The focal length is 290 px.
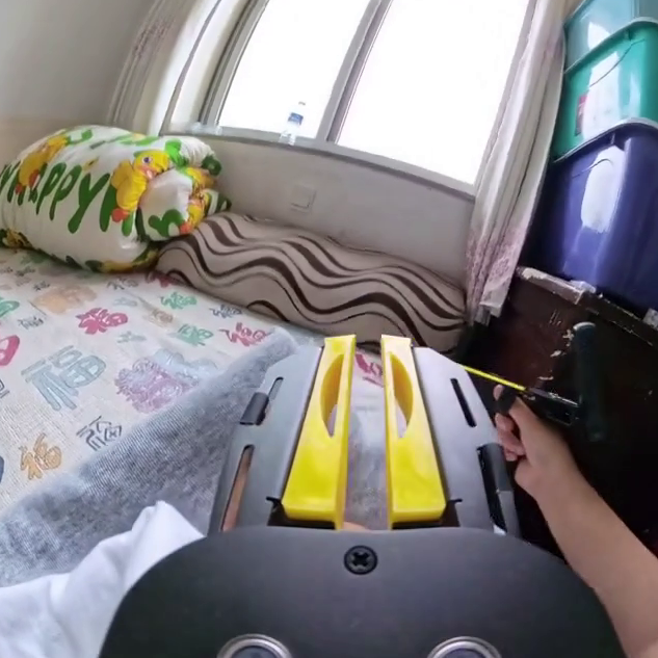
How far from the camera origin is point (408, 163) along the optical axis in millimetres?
1066

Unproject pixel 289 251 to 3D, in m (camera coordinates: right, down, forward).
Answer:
(-0.133, -0.255, 0.943)

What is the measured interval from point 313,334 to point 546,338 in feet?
1.994

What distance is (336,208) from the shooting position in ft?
3.740

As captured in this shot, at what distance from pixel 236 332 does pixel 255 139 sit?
3.177 feet

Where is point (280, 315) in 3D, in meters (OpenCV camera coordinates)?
(-0.149, -0.041, 0.886)

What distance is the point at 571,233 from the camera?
48.9 cm

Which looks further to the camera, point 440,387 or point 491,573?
point 440,387

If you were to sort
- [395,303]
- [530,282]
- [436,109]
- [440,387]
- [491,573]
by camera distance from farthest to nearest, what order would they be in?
[436,109] → [395,303] → [530,282] → [440,387] → [491,573]

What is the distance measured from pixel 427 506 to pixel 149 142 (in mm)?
1263

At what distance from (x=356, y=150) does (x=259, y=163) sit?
42.8 cm

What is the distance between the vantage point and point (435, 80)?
996 millimetres

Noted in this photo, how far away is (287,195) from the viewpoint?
3.850 feet

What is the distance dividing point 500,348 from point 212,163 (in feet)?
4.193

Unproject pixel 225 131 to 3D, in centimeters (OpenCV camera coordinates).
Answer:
(-55.6, -98.7, 124.4)

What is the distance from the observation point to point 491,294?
708 millimetres

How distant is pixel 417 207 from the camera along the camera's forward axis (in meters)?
1.051

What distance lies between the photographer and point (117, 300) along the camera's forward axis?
72.0 centimetres

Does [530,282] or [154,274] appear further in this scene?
[154,274]

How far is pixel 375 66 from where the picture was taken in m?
1.047

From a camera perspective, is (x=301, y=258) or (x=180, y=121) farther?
(x=180, y=121)

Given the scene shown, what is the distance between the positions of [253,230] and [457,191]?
793 mm

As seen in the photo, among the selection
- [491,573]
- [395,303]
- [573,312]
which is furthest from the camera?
[395,303]
